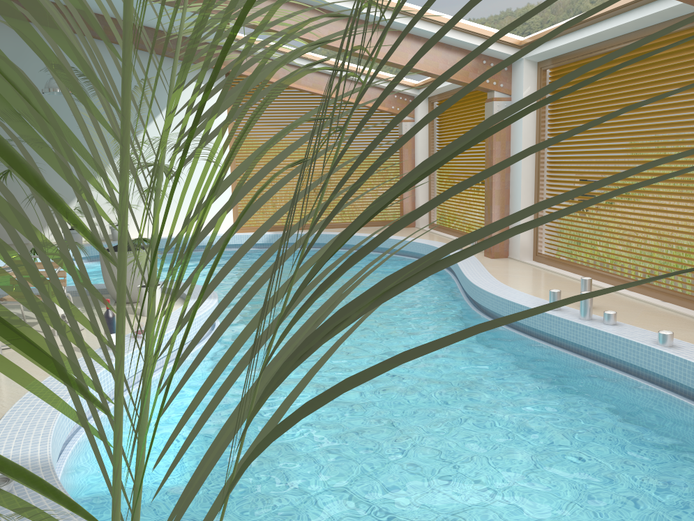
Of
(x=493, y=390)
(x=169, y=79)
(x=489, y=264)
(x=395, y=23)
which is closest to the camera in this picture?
(x=493, y=390)

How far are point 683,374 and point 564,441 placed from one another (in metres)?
1.31

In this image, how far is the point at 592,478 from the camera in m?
3.65

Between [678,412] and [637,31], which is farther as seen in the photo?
[637,31]

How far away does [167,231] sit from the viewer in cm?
1408

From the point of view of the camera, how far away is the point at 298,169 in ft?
2.57

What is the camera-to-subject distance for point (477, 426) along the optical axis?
4.39 meters

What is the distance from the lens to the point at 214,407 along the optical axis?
69cm

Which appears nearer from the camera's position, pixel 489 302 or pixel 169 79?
pixel 489 302

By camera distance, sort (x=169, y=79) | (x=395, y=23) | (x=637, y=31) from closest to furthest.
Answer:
(x=637, y=31)
(x=395, y=23)
(x=169, y=79)

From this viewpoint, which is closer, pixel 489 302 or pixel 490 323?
pixel 490 323

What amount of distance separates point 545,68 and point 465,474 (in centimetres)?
708

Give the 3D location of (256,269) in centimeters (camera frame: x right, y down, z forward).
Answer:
(-11, 1, 74)

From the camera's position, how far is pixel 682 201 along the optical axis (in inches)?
270

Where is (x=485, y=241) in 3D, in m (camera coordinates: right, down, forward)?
(0.05, -0.01, 0.23)

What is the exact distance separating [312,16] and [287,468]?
6952 millimetres

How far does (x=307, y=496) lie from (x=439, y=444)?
1.05 meters

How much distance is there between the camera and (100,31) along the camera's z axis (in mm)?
275

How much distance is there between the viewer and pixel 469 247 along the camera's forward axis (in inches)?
9.2

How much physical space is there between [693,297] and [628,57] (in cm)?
308

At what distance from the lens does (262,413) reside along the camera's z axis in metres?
4.71

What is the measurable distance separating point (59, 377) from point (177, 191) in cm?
1425

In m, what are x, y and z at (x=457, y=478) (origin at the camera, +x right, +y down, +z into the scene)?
(0.66, 1.30, 3.68)
